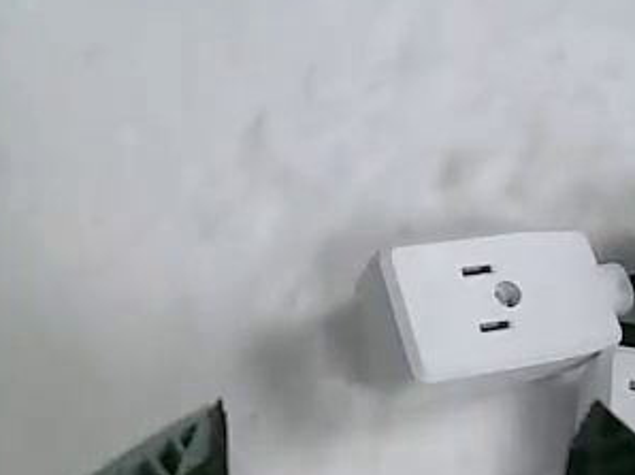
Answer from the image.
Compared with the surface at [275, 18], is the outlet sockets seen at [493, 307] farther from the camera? No.
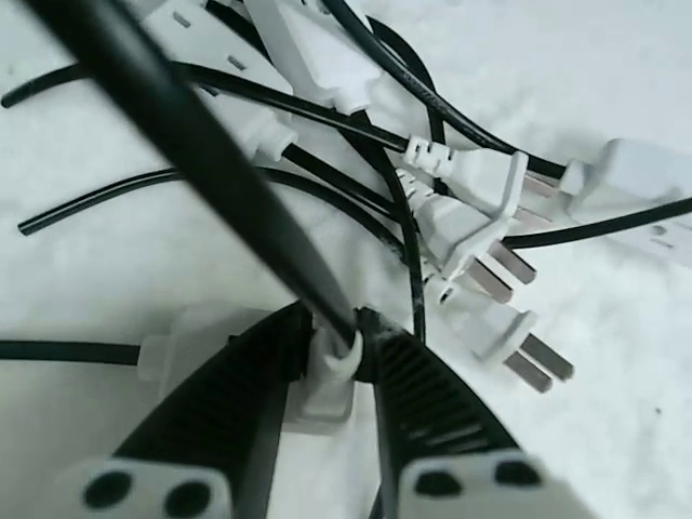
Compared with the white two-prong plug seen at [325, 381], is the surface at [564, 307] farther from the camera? Yes.
